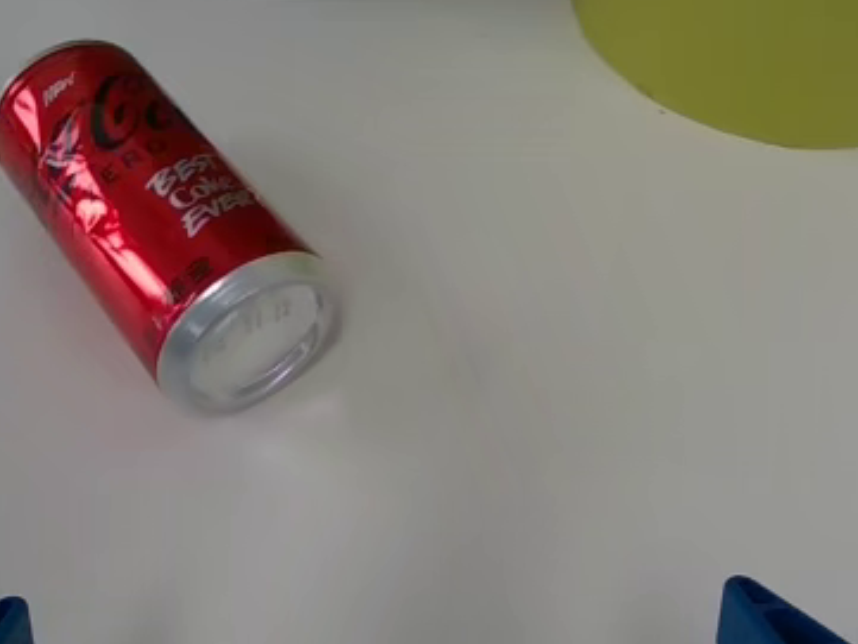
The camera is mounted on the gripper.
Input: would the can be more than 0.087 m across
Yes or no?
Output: No.
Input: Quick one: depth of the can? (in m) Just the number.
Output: 0.224
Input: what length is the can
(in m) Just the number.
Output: 0.113
